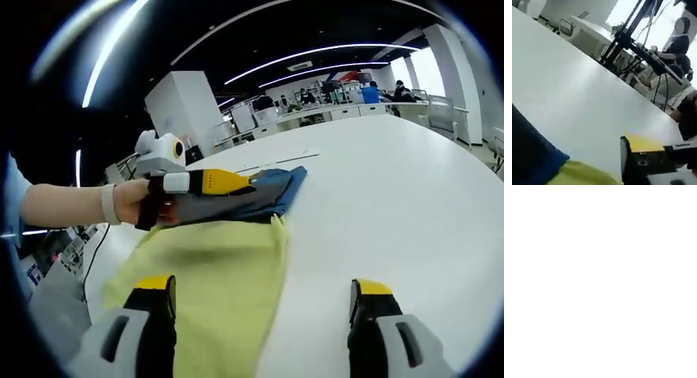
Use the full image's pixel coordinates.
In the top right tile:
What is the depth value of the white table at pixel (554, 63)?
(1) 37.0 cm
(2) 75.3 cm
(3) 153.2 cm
(1) 37.0 cm
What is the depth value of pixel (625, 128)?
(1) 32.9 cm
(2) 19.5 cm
(1) 32.9 cm
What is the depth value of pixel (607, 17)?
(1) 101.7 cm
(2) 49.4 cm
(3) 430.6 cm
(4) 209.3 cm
(3) 430.6 cm
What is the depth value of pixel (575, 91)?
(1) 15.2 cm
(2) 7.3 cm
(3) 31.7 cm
(3) 31.7 cm
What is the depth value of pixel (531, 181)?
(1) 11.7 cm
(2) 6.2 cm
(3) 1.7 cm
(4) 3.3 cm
(1) 11.7 cm
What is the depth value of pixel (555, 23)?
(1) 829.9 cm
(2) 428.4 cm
(2) 428.4 cm
